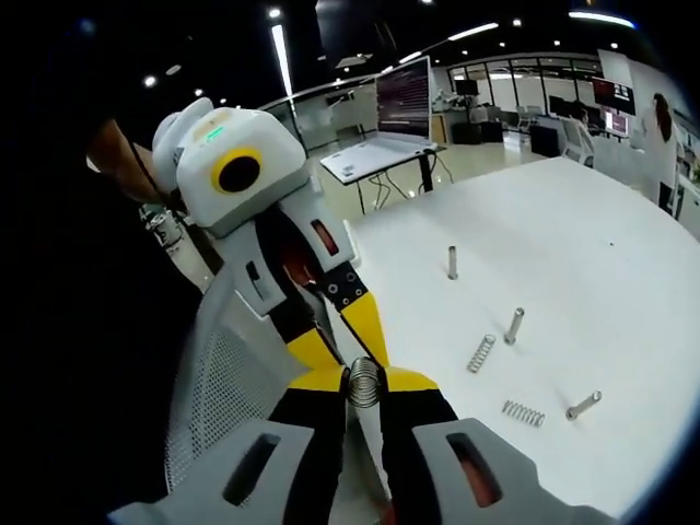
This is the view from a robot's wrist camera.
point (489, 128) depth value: 383.4cm
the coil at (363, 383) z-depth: 10.4cm
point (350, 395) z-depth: 9.8cm
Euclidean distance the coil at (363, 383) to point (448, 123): 548.4cm
